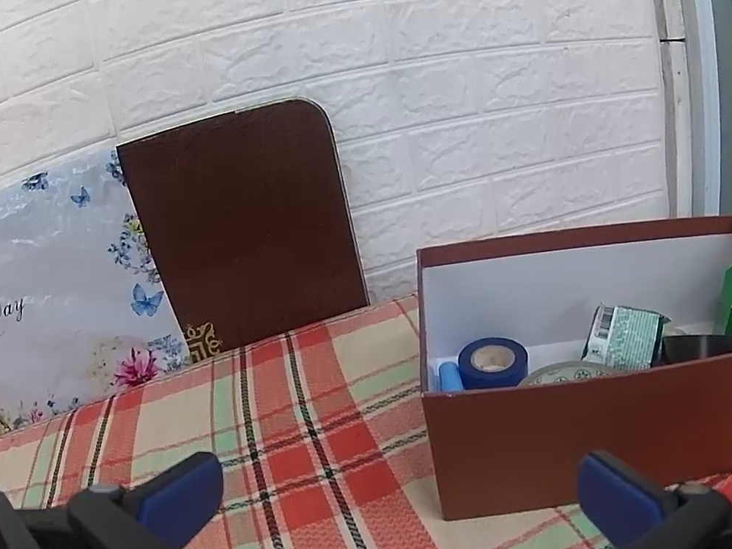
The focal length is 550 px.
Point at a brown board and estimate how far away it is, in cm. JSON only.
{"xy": [245, 236], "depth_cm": 53.7}
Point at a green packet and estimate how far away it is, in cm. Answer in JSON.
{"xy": [626, 333], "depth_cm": 38.3}
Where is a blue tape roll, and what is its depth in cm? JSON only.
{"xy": [492, 364], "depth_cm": 45.1}
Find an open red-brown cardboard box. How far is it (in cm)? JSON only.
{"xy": [618, 434], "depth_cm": 28.4}
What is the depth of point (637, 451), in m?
0.293
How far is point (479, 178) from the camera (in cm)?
62.6
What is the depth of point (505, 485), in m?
0.308
